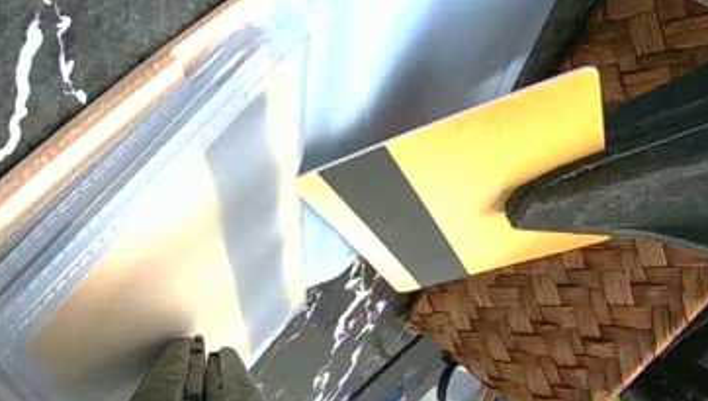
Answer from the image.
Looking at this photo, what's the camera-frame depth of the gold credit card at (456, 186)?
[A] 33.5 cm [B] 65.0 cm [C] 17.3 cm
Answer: [C] 17.3 cm
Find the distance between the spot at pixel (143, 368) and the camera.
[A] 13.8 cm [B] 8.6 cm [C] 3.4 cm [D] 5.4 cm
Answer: [A] 13.8 cm
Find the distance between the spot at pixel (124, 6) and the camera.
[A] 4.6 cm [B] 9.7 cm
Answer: [B] 9.7 cm
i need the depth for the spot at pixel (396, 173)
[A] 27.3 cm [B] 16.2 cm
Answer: [B] 16.2 cm
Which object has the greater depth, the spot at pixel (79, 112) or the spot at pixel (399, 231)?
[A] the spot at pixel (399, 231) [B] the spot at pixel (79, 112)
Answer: [A] the spot at pixel (399, 231)
